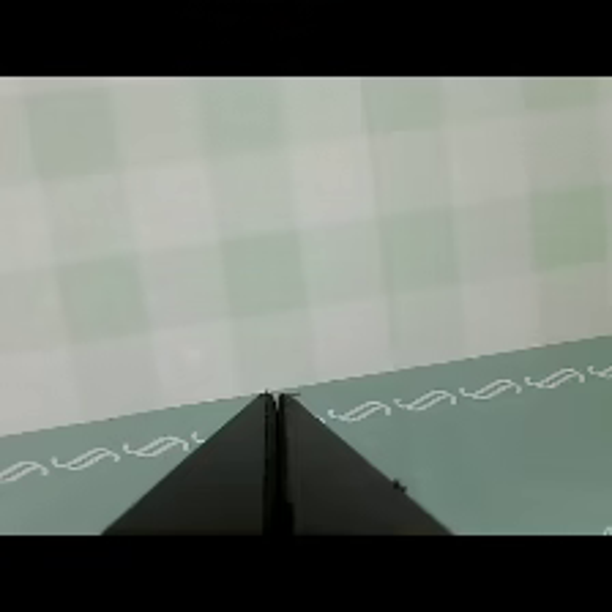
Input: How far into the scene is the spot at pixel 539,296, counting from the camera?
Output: It's about 33.1 cm away.
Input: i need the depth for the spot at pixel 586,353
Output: Maybe 33.8 cm.
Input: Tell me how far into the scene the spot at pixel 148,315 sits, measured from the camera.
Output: Roughly 31.4 cm.
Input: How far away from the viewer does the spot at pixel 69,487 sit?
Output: Around 32.3 cm.
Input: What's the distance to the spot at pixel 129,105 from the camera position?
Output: Looks like 29.9 cm.
